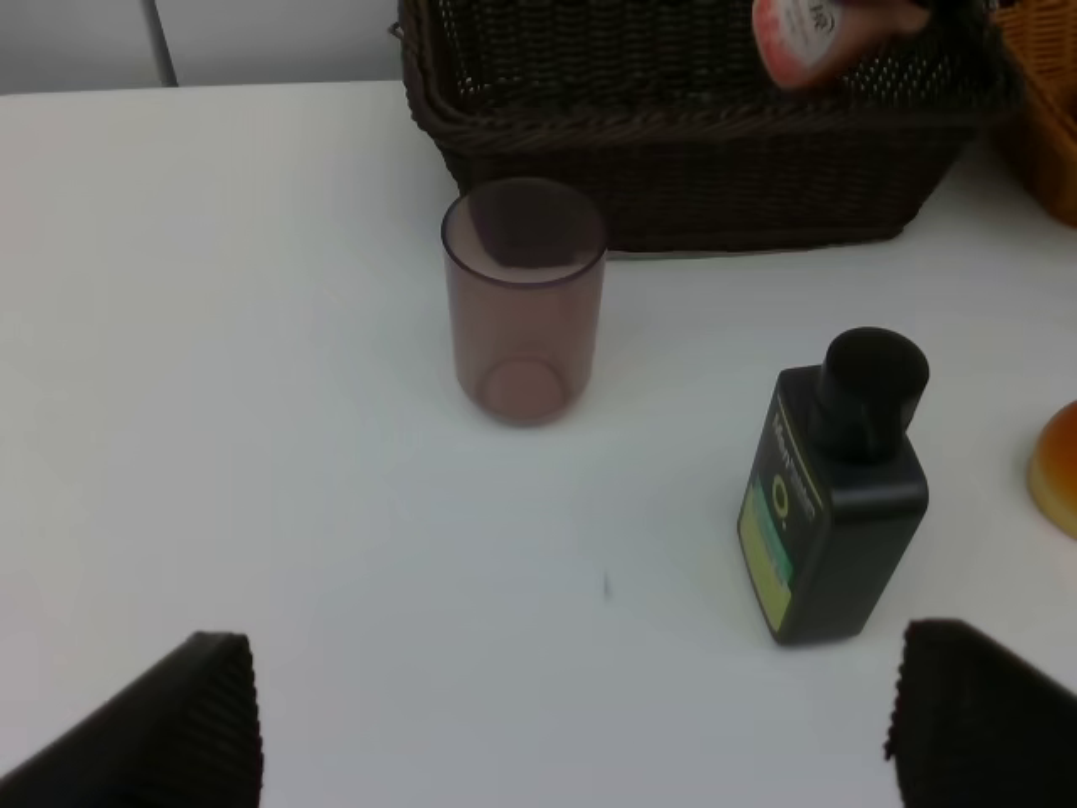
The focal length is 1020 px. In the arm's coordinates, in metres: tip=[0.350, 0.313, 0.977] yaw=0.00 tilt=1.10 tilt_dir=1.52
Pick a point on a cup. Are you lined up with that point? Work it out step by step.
Cup: pixel (524, 298)
Spot straight below the gripper: below the picture
Error right in the picture ≈ 0.006 m
Error up in the picture ≈ 0.236 m
Picture right, in the arm's axes = (cos(yaw), sin(yaw)) = (cos(0.00), sin(0.00)) = (1.000, 0.000)
Picture up, in the arm's axes = (-sin(yaw), cos(yaw)) = (0.000, 1.000)
Move = error right * picture right + error up * picture up = 0.006 * (1.000, 0.000) + 0.236 * (0.000, 1.000) = (0.006, 0.236) m
Goal = tip + move = (0.350, 0.313) + (0.006, 0.236) = (0.356, 0.549) m
Distance to move = sqrt(0.006^2 + 0.236^2) = 0.236 m
Lined up (within 0.02 m)? 0.236 >= 0.02, so no
